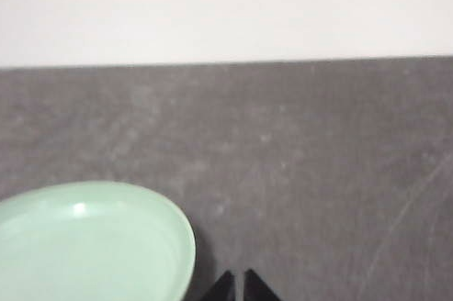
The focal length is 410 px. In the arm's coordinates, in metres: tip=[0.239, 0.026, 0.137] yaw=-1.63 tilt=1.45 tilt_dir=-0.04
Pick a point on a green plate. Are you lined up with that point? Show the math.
Green plate: pixel (55, 288)
Going straight down, the gripper lands: below the image
Gap right in the image ≈ -0.142 m
Gap up in the image ≈ 0.130 m
Image right, in the arm's axes = (cos(yaw), sin(yaw)) = (cos(-1.63), sin(-1.63)) = (-0.059, -0.998)
Image up, in the arm's axes = (-sin(yaw), cos(yaw)) = (0.998, -0.059)
Move = gap right * image right + gap up * image up = -0.142 * (-0.059, -0.998) + 0.130 * (0.998, -0.059) = (0.138, 0.134) m
Goal = tip + move = (0.239, 0.026) + (0.138, 0.134) = (0.377, 0.160) m
Length of the move = sqrt(0.138^2 + 0.134^2) = 0.192 m
Lined up (within 0.02 m)? 0.192 >= 0.02, so no
